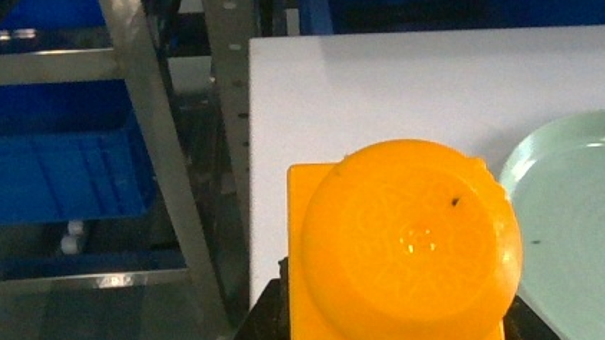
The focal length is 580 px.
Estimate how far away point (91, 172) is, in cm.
84.0
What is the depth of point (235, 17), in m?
0.47
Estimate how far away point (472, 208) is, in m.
0.07
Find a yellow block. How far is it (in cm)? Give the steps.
Location: (406, 246)
Edge pixels: (292, 328), (501, 320)
Span in pixels = √((501 - 292)² + (328 - 320)²) = 209 px
Actual span ≈ 2.7 cm
Depth = focal length × actual span / span in pixels = 580 × 2.7 / 209 = 7.5 cm
